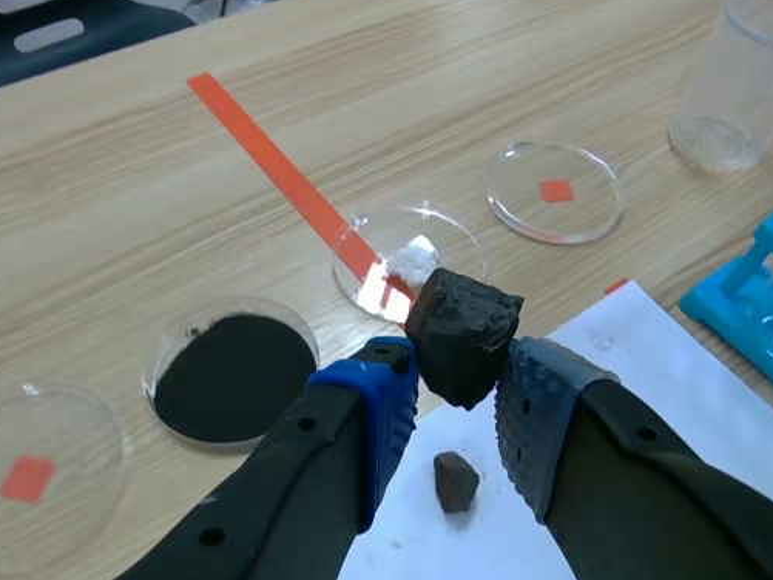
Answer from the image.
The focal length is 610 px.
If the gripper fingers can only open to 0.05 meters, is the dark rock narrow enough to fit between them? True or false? True.
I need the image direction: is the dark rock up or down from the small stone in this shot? Up.
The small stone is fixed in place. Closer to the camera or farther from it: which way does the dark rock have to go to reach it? Farther.
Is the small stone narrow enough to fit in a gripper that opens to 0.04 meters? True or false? True.
